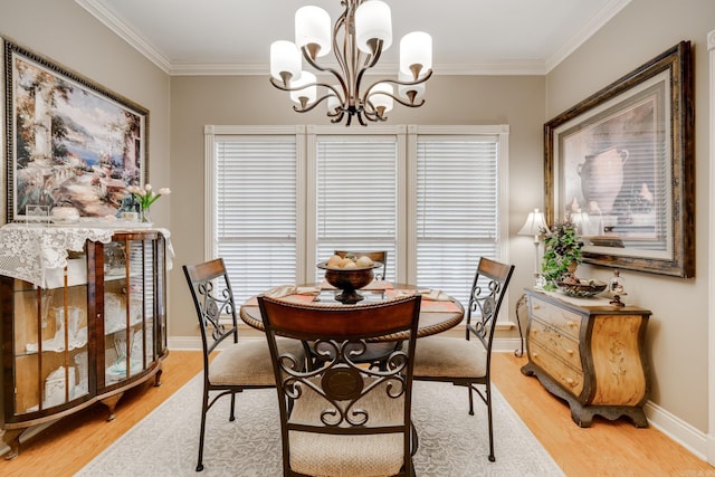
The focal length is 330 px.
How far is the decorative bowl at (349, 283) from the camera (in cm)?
167.8
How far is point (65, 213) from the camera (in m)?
1.949
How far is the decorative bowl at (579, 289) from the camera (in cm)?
232.6
